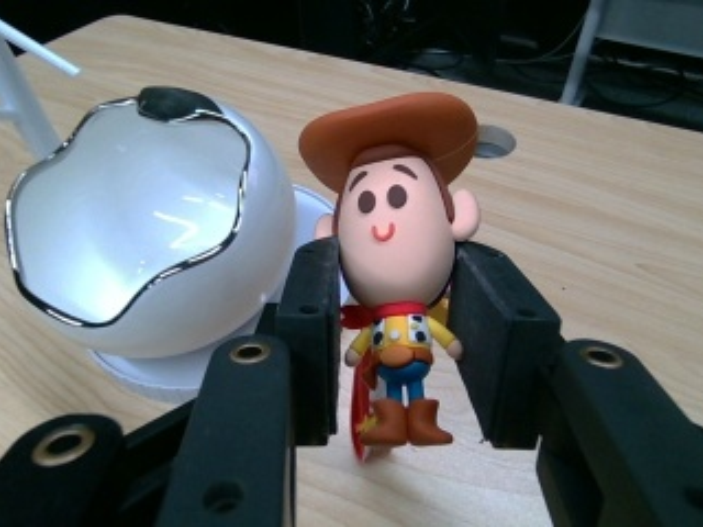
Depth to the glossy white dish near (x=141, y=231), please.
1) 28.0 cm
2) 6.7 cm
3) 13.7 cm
1) 28.0 cm
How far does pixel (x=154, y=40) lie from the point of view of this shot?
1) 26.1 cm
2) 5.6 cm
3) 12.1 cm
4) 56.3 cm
4) 56.3 cm
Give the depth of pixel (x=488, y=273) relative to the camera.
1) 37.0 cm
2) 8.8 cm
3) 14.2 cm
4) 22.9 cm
2) 8.8 cm
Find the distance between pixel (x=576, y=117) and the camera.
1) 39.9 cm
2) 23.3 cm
1) 39.9 cm
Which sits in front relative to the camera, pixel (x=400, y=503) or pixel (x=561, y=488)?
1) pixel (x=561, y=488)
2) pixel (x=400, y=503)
1) pixel (x=561, y=488)
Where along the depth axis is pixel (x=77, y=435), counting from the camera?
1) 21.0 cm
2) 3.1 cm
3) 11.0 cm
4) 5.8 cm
4) 5.8 cm
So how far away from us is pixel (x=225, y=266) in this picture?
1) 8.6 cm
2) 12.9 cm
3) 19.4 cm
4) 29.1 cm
3) 19.4 cm
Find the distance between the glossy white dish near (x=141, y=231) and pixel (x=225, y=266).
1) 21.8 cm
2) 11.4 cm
2) 11.4 cm
